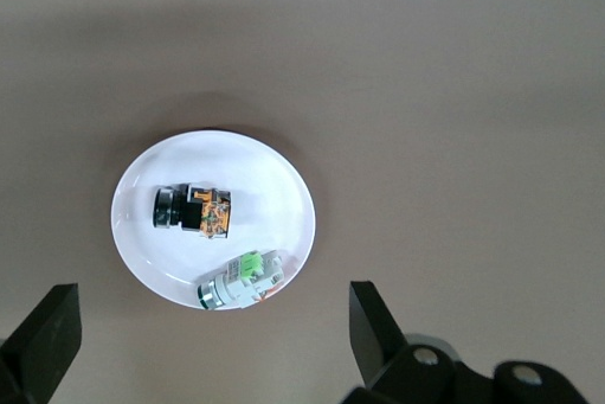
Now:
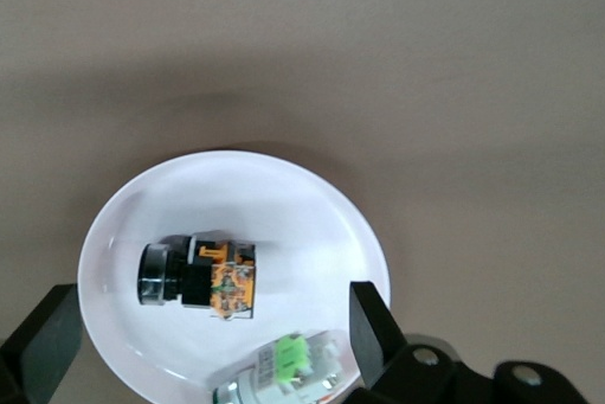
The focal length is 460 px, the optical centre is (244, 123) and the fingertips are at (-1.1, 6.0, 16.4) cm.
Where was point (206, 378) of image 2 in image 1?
[193, 280]
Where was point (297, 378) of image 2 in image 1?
[254, 276]
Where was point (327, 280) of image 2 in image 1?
[277, 217]
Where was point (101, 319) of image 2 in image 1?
[125, 237]
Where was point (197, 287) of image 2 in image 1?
[192, 217]
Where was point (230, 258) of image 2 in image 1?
[214, 199]
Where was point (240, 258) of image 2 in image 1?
[221, 200]
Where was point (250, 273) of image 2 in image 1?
[226, 209]
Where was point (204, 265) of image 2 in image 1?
[197, 203]
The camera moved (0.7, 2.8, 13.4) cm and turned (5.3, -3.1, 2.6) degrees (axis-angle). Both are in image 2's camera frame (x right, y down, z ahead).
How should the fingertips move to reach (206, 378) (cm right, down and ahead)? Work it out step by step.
Same point in image 1: (193, 280)
Lens distortion: small
Without the rotation = (193, 280) rotated by (-5.3, 3.1, -2.6) degrees = (225, 330)
Parallax in y = 330 - 378 = -48 px
Pixels from centre = 330 - 123 = 207 px
Depth = (focal length * move down - pixels from centre * move ahead) / parallax = (460 * 2.8 - 207 * 13.4) / (-48) = (1288 - 2773.8) / (-48) = -1485.8 / (-48) = 31.0 cm
Right of the camera = (x - centre x) * depth / focal length = (206 - 244) * 31.0 / 460 = -2.6 cm
Down from the camera = (y - centre y) * depth / focal length = (378 - 123) * 31.0 / 460 = 17.2 cm
From the fingertips = (right, down, depth) - fingertips = (-2.6, 17.2, 31.0) - (-1.1, 6.0, 16.4) = (-1.5, 11.2, 14.6) cm
Between the fingers? no
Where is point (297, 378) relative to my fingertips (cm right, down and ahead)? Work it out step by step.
Same point in image 1: (254, 276)
Lens distortion: small
Without the rotation = (254, 276) rotated by (-5.3, 3.1, -2.6) degrees = (288, 324)
Parallax in y = 324 - 378 = -54 px
Pixels from centre = 324 - 123 = 201 px
Depth = (focal length * move down - pixels from centre * move ahead) / parallax = (460 * 2.8 - 201 * 13.4) / (-54) = (1288 - 2693.4) / (-54) = -1405.4 / (-54) = 26.0 cm
Right of the camera: about 3.1 cm
Down from the camera: about 14.6 cm
From the fingertips = (right, down, depth) - fingertips = (3.1, 14.6, 26.0) - (-1.1, 6.0, 16.4) = (4.2, 8.6, 9.6) cm
Between the fingers? no
